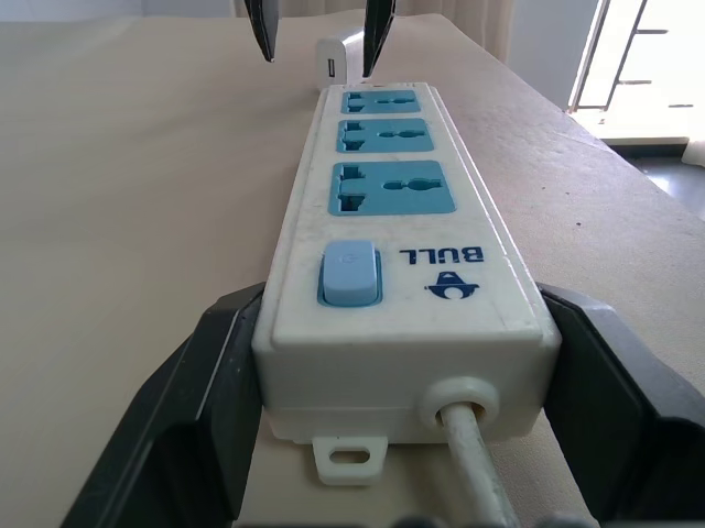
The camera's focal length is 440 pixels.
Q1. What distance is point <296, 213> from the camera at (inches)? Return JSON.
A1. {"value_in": 5}

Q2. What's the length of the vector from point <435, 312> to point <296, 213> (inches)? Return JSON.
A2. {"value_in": 2}

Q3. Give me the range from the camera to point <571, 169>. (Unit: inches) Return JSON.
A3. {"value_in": 9}

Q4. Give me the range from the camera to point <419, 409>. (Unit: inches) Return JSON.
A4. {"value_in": 3}

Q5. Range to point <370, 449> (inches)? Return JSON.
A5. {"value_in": 4}

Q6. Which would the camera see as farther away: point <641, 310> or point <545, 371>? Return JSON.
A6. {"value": "point <641, 310>"}

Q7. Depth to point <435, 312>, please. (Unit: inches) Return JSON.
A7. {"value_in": 3}

